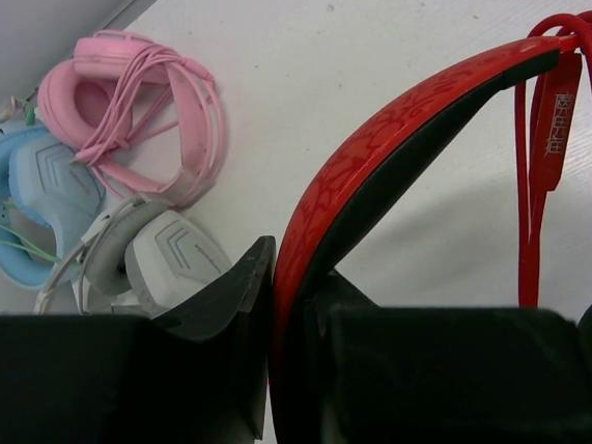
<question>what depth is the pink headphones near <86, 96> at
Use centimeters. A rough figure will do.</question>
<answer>46 cm.</answer>
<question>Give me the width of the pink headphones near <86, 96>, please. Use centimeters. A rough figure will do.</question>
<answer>19 cm.</answer>
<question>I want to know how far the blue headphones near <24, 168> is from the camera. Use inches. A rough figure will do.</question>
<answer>17 in.</answer>
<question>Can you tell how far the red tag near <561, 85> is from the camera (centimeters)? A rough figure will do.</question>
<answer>11 cm.</answer>
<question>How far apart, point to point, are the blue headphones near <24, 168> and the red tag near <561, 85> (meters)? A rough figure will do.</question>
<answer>0.50 m.</answer>
